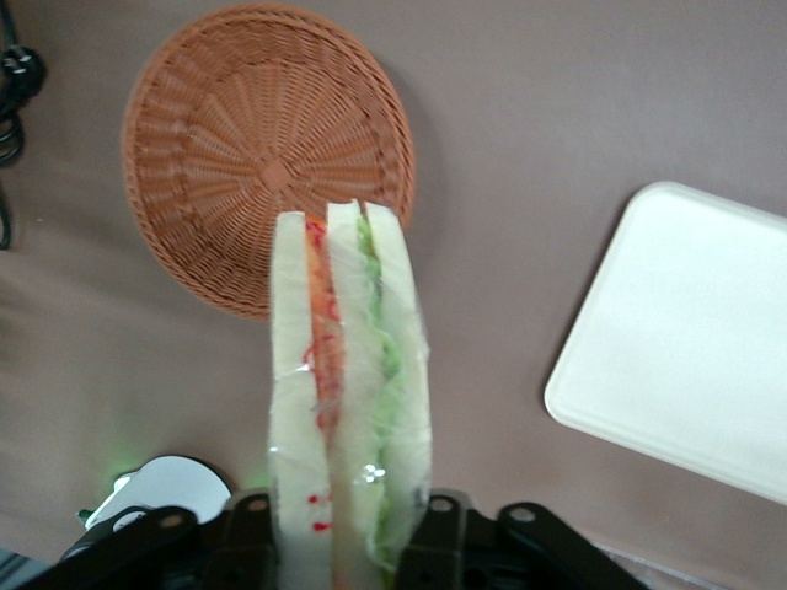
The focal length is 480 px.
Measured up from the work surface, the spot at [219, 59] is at 0.027 m.
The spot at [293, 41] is 0.036 m above the work surface.
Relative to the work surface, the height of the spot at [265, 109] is 0.015 m.
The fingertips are 0.356 m off the work surface.
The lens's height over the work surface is 0.498 m.
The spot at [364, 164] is 0.016 m above the work surface.
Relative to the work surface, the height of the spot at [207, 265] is 0.032 m.
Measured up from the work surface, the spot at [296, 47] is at 0.030 m.
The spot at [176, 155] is 0.019 m above the work surface.
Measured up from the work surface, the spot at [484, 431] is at 0.000 m.
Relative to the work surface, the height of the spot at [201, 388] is 0.000 m.
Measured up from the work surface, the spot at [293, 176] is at 0.017 m.
